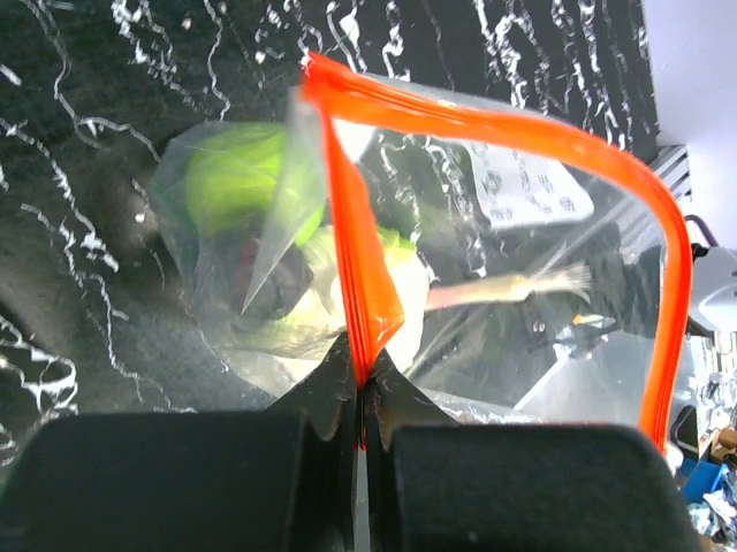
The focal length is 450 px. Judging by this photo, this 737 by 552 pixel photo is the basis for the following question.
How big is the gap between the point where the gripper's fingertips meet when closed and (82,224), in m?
0.213

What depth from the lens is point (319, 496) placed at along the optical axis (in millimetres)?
52

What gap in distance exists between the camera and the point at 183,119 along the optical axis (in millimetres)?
288

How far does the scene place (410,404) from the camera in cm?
8.5

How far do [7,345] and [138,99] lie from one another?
163 millimetres

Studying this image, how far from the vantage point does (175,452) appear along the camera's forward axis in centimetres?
3.2

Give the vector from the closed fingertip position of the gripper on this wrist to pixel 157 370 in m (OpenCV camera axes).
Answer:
(-0.141, 0.042, 0.150)

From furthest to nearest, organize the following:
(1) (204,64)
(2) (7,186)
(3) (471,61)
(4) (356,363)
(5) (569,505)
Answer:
(3) (471,61) > (1) (204,64) > (2) (7,186) > (4) (356,363) > (5) (569,505)

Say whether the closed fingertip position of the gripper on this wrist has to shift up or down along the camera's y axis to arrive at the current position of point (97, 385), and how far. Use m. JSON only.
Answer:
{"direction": "down", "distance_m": 0.048}

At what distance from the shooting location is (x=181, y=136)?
288 mm

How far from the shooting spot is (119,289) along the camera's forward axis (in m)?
0.281

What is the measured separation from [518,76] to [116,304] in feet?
1.365

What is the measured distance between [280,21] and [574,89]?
0.348 m

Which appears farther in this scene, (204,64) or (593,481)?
(204,64)

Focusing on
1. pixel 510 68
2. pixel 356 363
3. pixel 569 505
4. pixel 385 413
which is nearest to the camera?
pixel 569 505

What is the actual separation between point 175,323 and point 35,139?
0.133m

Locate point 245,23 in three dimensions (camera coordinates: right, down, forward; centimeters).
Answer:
(-8.4, -17.4, 30.1)

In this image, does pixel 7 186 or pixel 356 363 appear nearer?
pixel 356 363

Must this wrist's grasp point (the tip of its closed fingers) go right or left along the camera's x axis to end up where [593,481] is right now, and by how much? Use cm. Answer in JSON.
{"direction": "right", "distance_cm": 1.7}

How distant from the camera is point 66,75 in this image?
0.252 meters

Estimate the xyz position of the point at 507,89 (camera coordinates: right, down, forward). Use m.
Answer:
(0.136, -0.190, 0.443)

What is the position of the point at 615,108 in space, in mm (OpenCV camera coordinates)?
(303, -212, 548)

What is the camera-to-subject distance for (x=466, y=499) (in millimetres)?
30

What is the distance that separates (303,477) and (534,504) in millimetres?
22

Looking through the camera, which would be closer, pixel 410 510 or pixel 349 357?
pixel 410 510

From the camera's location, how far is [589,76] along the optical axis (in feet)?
1.677

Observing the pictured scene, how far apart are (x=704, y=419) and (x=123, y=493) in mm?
1025
